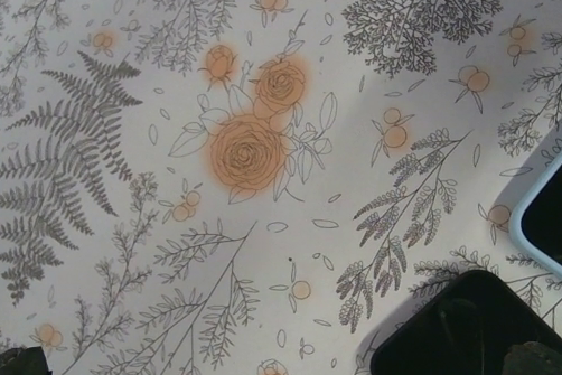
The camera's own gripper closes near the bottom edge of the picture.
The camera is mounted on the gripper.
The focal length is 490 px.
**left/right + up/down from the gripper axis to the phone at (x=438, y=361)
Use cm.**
7.3 to the right, 8.2 down

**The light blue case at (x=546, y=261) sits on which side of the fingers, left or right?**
right

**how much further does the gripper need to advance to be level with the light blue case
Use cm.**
10.5

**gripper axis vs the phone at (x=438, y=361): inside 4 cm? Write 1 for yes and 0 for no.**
0

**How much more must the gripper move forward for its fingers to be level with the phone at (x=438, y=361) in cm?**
9.0

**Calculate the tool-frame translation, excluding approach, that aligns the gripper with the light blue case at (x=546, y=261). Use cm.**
11.8 to the right, 4.0 down

